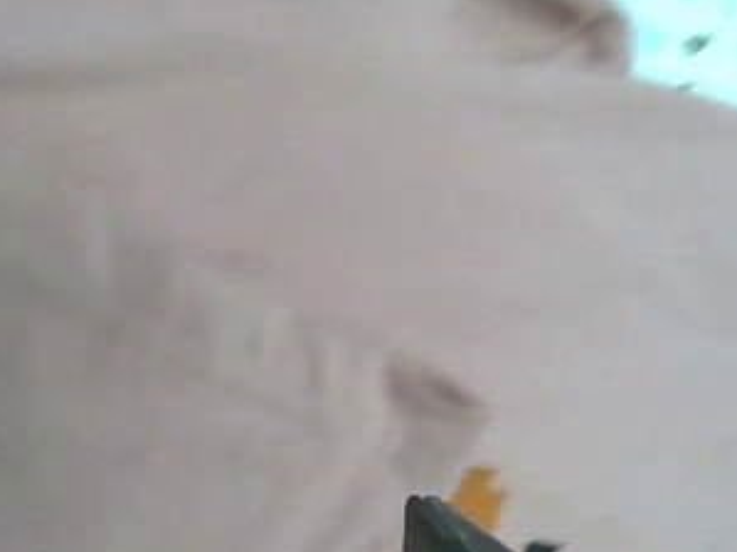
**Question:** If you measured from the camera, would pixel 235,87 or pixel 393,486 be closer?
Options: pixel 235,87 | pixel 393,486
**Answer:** pixel 235,87

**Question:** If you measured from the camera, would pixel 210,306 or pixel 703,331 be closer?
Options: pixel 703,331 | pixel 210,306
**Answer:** pixel 210,306

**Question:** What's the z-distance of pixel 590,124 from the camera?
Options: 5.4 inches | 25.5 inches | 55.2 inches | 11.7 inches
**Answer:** 11.7 inches

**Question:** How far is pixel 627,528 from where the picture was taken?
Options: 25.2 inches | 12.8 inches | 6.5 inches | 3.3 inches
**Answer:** 12.8 inches

